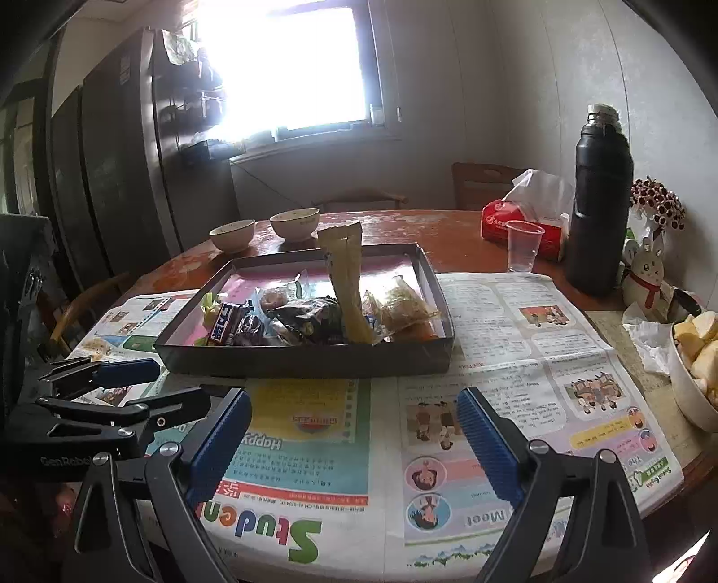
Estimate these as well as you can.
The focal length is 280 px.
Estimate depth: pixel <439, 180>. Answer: 126.3 centimetres
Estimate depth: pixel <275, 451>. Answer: 17.9 centimetres
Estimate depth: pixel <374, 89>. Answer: 107.5 centimetres
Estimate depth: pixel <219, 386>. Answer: 23.8 centimetres
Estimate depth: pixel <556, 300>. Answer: 30.8 centimetres
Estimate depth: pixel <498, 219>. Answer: 46.6 centimetres
